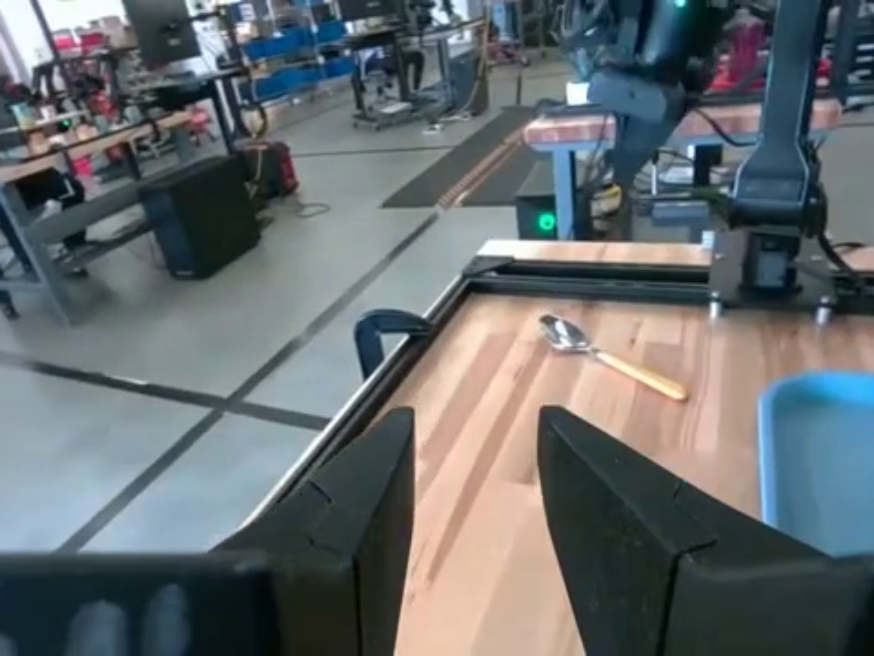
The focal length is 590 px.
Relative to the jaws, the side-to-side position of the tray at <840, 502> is 29.3 cm to the right.
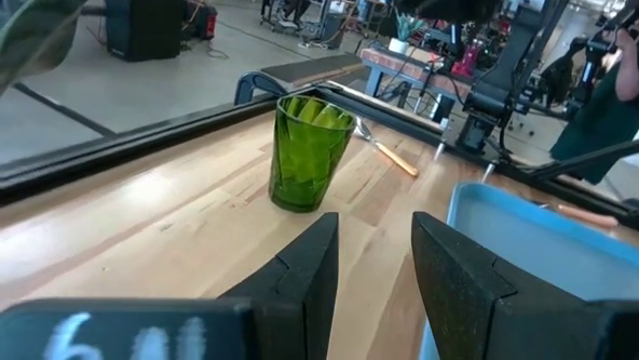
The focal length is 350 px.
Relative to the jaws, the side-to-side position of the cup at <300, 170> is 6.2 cm to the left.
